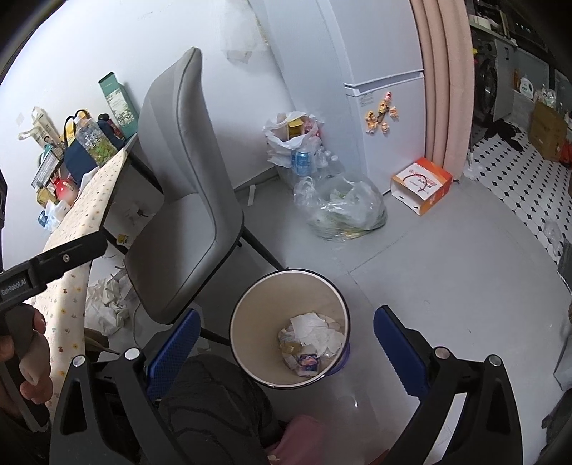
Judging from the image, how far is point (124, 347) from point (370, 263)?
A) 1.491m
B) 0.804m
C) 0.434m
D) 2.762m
A
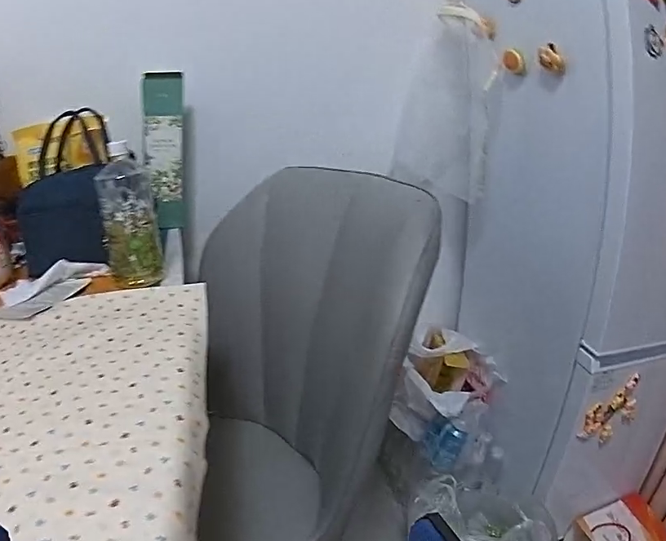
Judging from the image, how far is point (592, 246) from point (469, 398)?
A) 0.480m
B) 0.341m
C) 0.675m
A
